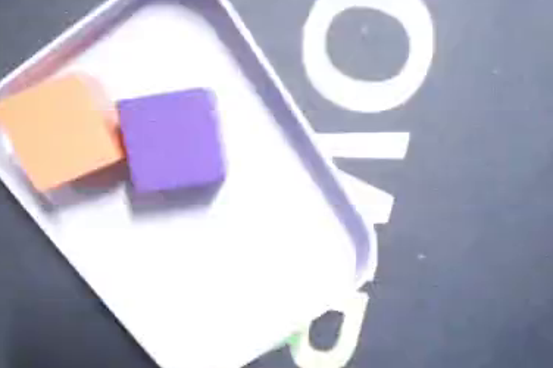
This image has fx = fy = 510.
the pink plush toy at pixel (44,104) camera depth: Pink plush toy not found
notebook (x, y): No notebook in this image
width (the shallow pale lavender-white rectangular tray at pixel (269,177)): 11.5 cm
